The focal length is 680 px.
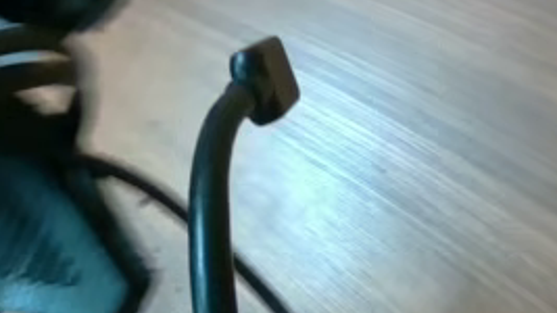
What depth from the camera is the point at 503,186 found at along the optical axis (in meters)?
0.375

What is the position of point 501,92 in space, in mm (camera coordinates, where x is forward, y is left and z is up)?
(400, -126, 35)

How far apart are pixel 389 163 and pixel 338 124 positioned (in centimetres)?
4.6

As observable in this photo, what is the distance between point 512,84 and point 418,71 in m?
0.057

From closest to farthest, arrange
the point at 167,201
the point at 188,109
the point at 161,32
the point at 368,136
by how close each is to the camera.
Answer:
the point at 368,136 < the point at 167,201 < the point at 188,109 < the point at 161,32

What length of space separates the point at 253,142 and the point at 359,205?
9.3 centimetres

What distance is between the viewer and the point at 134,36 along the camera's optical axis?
56.1 centimetres

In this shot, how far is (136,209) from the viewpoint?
47.8 centimetres

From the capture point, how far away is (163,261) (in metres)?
0.448

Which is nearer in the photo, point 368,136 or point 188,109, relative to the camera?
point 368,136

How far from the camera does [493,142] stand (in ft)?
1.274

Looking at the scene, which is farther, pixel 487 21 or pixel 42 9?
pixel 487 21

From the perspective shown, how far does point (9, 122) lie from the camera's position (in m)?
0.186

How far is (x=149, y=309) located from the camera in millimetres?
435

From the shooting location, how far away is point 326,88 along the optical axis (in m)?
0.454

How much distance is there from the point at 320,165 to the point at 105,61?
0.761 feet

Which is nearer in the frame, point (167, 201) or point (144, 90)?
point (167, 201)

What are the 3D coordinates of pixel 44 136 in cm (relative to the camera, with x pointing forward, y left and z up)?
(19.3, 6.8, 0.6)

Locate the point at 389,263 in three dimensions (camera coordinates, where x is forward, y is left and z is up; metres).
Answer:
(0.381, -0.061, -0.061)

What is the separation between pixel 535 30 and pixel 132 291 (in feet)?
1.037

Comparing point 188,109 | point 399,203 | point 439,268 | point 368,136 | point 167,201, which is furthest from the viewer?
point 188,109

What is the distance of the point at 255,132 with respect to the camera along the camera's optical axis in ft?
1.516

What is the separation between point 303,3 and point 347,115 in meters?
0.106
